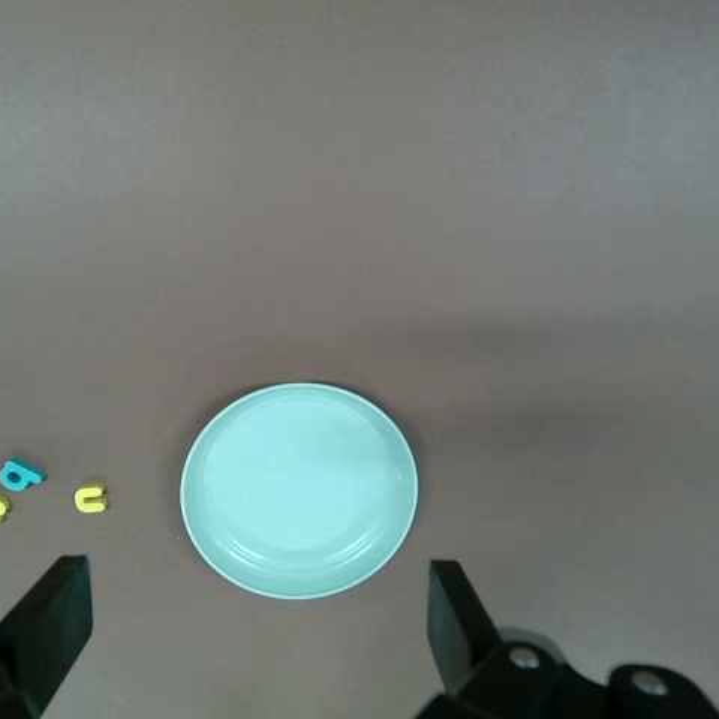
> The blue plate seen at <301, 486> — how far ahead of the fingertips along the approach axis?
Roughly 33.3 centimeters ahead of the tips.
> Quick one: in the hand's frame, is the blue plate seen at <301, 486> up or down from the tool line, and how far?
It's 8.7 centimeters down.
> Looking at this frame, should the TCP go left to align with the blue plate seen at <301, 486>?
No.
